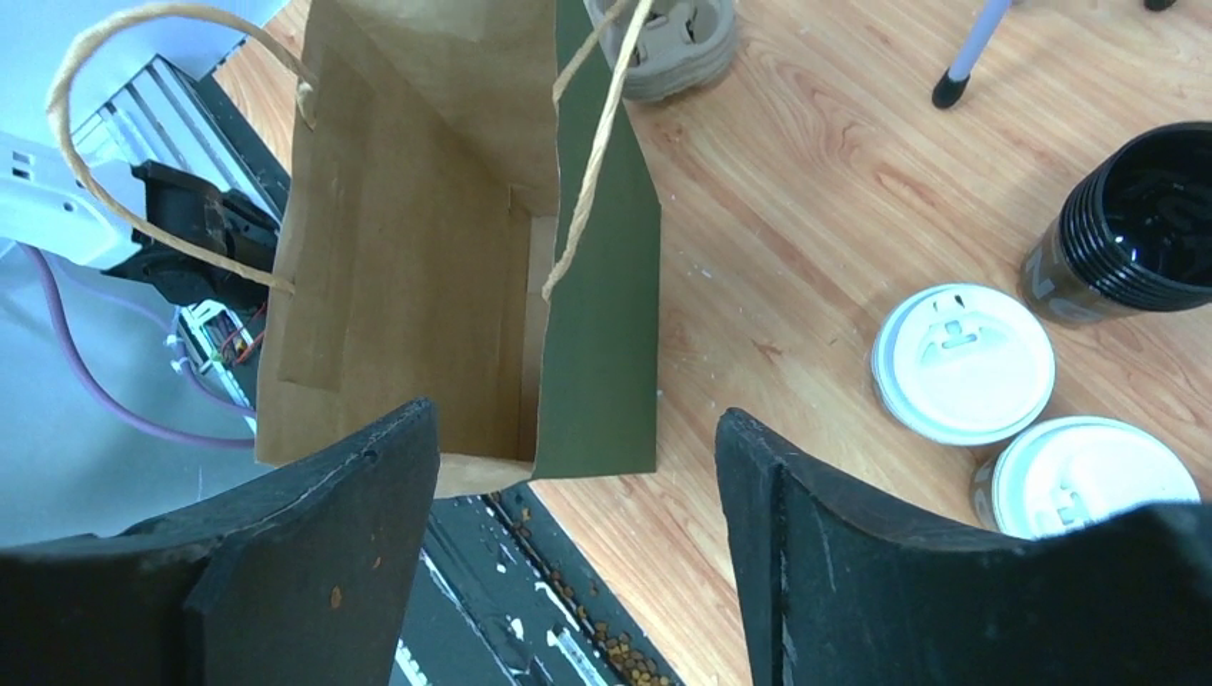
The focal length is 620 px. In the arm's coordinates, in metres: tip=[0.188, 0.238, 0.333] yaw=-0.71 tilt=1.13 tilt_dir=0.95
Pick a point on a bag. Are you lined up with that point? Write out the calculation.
Bag: at (430, 306)
Where the gripper would land if lowered straight down: (682, 464)
Offset right in the picture ≈ -0.128 m
Offset up in the picture ≈ 0.085 m
Picture right, in the arm's axes = (cos(yaw), sin(yaw)) = (cos(-0.71), sin(-0.71)) = (0.758, -0.652)
Picture up, in the arm's axes = (-sin(yaw), cos(yaw)) = (0.652, 0.758)
Move = offset right * picture right + offset up * picture up = -0.128 * (0.758, -0.652) + 0.085 * (0.652, 0.758) = (-0.042, 0.148) m
Target = tip + move = (0.188, 0.238) + (-0.042, 0.148) = (0.146, 0.386) m
Length of the move = sqrt((-0.042)^2 + 0.148^2) = 0.154 m
Lined up (within 0.02 m)? 0.154 >= 0.02, so no
